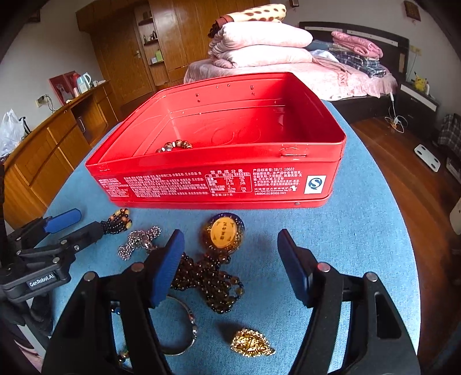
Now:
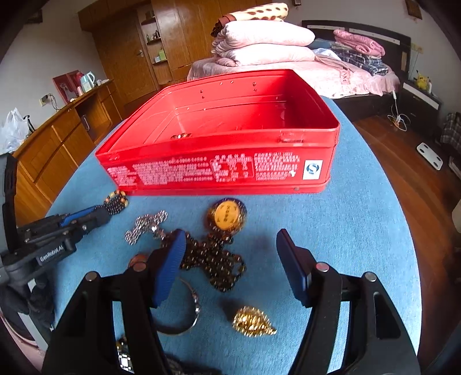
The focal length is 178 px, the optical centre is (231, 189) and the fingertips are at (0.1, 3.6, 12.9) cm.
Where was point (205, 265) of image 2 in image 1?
[201, 287]
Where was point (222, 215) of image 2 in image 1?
[218, 232]
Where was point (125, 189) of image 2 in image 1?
[117, 200]
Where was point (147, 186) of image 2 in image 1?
[139, 199]
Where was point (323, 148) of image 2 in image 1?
[327, 162]
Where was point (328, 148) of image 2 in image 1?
[333, 162]
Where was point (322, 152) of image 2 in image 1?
[326, 166]
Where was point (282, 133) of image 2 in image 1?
[283, 147]
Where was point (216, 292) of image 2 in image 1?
[213, 314]
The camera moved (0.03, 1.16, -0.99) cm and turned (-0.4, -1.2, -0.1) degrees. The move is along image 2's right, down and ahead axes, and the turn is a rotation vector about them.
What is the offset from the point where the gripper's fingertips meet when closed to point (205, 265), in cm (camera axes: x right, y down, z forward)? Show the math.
In image 1: (201, 287)
Lens distortion: too large to triangulate
Depth by eye: about 12.1 cm
Right of the camera: about -1.9 cm
Down from the camera: about 5.6 cm
From the fingertips = (right, down, depth) - fingertips = (-1.9, 5.6, 12.1) - (0.1, 3.6, 12.9) = (-2.0, 2.0, -0.8) cm
Would closing now pinch that exact spot? maybe
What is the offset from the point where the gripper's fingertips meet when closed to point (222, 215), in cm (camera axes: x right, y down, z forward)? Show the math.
In image 1: (218, 232)
Lens distortion: small
Without the rotation = (218, 232) rotated by (0.4, 1.2, 0.1) degrees = (222, 231)
Parallax in y = 231 - 215 = 16 px
Pixels from centre = 231 - 189 = 42 px
Depth = (focal length * move down - pixels from centre * move ahead) / parallax = (178 * 1.16 - 42 * (-0.99)) / 16 = (206.48 - (-41.58)) / 16 = 248.06 / 16 = 15.5 cm
Right of the camera = (x - centre x) * depth / focal length = (222 - 231) * 15.5 / 178 = -0.8 cm
Down from the camera = (y - centre y) * depth / focal length = (215 - 189) * 15.5 / 178 = 2.3 cm
From the fingertips = (right, down, depth) - fingertips = (-0.8, 2.3, 15.5) - (0.1, 3.6, 12.9) = (-0.9, -1.3, 2.6) cm
Would closing now pinch that exact spot? no
